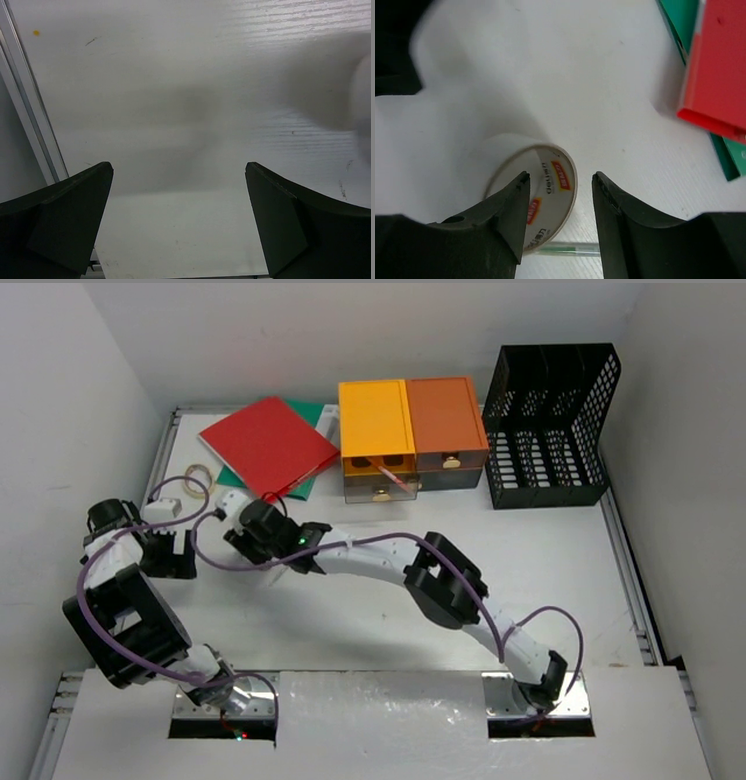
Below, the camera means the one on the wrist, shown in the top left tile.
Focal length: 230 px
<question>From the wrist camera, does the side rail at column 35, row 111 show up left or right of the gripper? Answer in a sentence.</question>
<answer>Aligning the TCP with the side rail at column 35, row 111 requires a shift to the left.</answer>
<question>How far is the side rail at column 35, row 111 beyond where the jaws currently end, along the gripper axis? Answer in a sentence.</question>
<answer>Measured along the approach axis, the fingertips are short of the side rail at column 35, row 111 by 6 cm.</answer>
